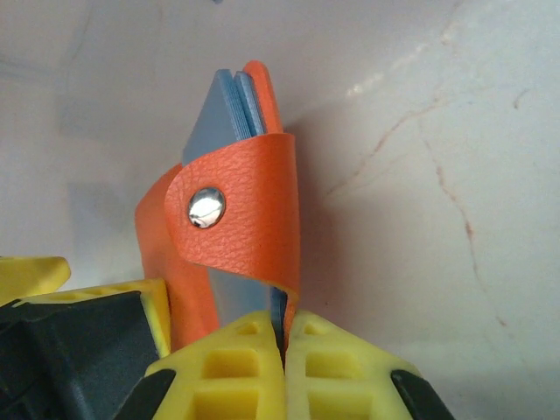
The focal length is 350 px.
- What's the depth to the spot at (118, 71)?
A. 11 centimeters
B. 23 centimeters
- B
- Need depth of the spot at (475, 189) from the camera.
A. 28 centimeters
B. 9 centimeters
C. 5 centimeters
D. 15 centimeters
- B
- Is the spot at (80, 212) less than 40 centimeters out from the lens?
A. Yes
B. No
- A
